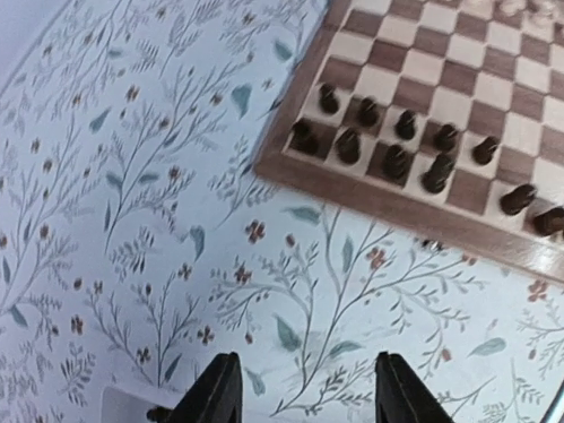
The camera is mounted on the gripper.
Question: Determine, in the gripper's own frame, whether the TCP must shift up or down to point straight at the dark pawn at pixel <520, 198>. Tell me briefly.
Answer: You'd move down.

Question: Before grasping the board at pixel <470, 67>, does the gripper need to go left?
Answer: No.

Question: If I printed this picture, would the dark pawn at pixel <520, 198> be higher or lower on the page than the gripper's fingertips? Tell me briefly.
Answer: The dark pawn at pixel <520, 198> is higher in the picture.

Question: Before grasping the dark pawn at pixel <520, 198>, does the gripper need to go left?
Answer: No.

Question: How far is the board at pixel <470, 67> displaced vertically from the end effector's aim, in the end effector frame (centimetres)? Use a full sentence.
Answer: In the wrist camera image, the vertical offset of the board at pixel <470, 67> from the gripper's pointing line is 4.3 centimetres up.

